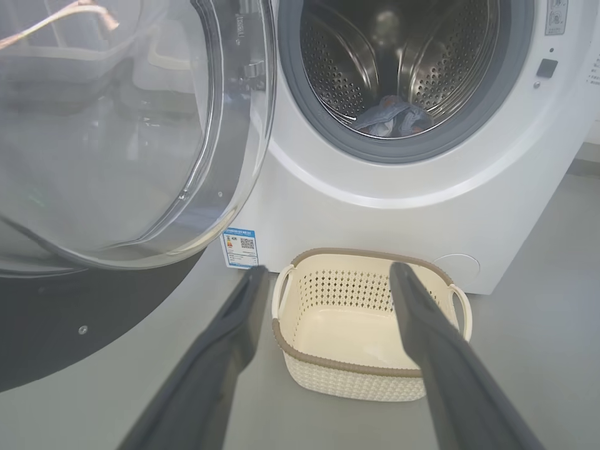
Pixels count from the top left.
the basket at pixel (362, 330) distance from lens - 56.1 centimetres
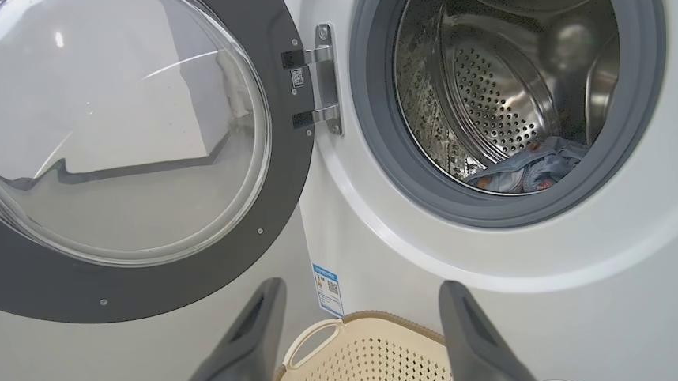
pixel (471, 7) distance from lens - 63.7 centimetres
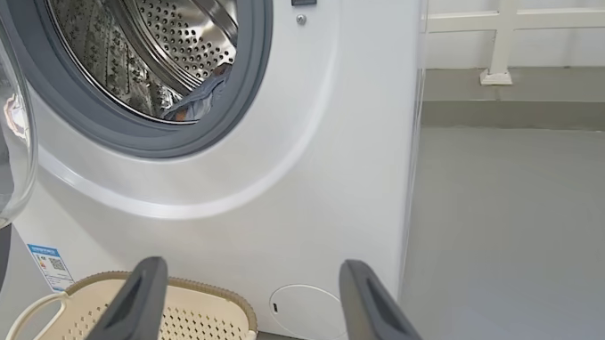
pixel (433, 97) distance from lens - 112.8 centimetres
